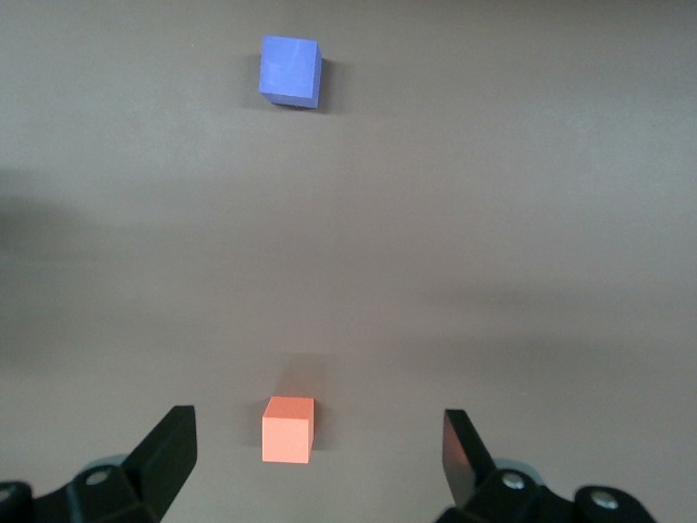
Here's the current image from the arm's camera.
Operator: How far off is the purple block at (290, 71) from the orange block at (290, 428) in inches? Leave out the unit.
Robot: 17
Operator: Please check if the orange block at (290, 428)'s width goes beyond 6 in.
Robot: No.
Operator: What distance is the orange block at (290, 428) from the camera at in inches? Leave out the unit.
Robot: 21
